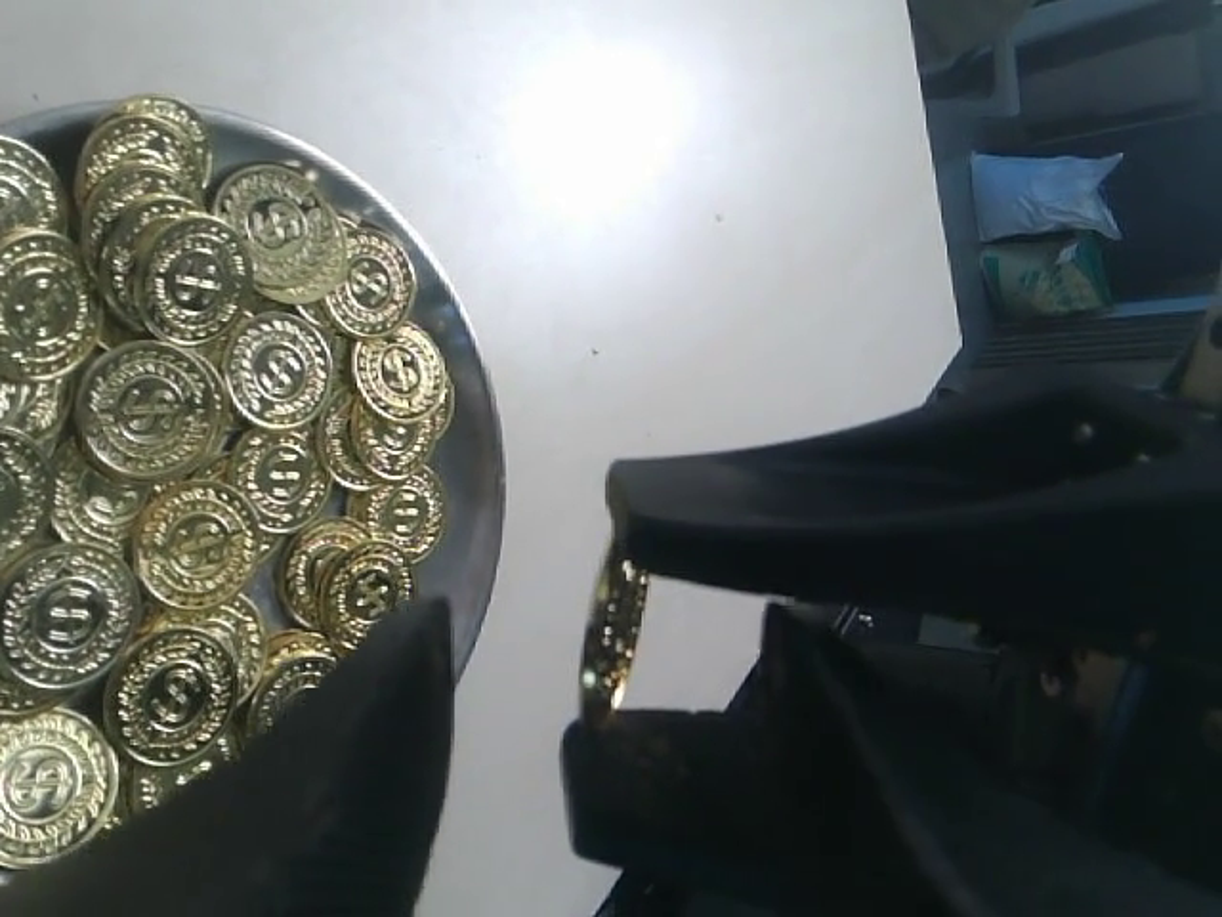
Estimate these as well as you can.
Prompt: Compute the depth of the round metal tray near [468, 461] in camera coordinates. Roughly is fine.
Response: 13 inches

